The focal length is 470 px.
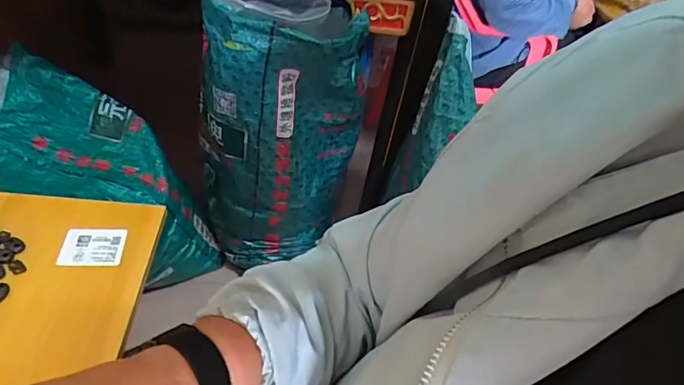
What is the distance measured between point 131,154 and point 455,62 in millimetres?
628

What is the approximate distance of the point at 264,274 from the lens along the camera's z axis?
0.32 m

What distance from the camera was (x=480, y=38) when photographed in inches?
44.15

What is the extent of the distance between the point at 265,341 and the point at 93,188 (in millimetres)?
684

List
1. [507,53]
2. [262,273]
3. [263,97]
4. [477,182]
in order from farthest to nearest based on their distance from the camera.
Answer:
[507,53]
[263,97]
[262,273]
[477,182]

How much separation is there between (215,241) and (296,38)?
55.9 cm

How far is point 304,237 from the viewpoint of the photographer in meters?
1.05

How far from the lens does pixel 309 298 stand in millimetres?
311

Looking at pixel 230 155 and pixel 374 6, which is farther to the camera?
pixel 230 155

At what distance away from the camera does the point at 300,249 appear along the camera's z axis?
106.3cm

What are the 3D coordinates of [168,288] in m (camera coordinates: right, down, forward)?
(-0.381, 0.211, 1.005)

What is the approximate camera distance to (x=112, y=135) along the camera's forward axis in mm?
918

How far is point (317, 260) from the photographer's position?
349 millimetres

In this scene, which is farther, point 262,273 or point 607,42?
point 262,273

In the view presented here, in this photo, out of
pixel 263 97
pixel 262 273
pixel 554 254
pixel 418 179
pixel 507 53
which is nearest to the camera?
pixel 554 254

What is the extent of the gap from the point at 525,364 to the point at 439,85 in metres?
0.62

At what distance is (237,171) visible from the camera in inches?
34.07

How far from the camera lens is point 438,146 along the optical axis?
0.79 metres

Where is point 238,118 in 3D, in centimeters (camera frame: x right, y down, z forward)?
(-17.5, -12.4, 78.1)

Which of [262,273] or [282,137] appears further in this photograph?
[282,137]

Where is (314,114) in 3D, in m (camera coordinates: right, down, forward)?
(-0.050, -0.137, 0.833)

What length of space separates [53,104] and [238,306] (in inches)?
33.44

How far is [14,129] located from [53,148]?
79 millimetres
